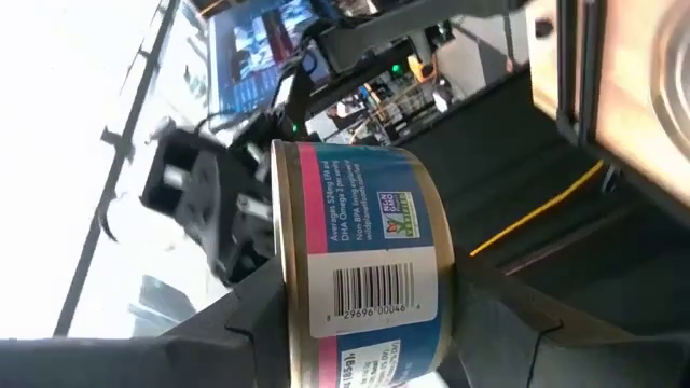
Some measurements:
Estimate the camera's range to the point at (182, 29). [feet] 11.9
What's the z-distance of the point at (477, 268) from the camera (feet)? 0.3
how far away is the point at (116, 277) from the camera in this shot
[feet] 6.7
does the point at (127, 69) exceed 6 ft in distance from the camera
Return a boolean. true
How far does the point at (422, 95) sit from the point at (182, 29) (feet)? 8.9
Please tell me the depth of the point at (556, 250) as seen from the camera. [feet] 5.7
